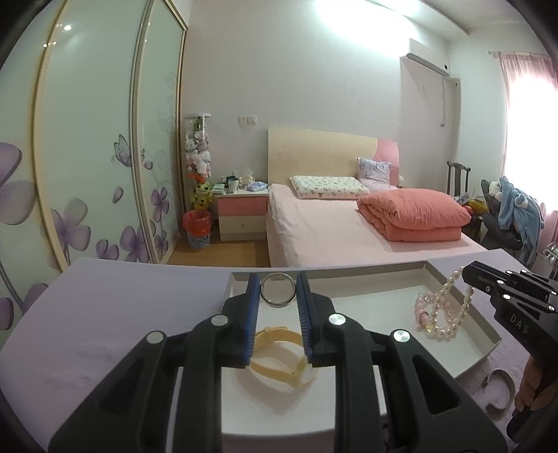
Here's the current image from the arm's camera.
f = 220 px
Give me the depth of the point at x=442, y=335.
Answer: That's 18.9 centimetres.
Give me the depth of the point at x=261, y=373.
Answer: That's 16.3 centimetres.
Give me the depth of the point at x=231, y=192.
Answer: That's 181.6 centimetres.
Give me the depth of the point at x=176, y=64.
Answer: That's 142.3 centimetres.
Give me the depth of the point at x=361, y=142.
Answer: That's 199.7 centimetres.
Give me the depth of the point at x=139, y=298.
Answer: That's 25.2 centimetres.
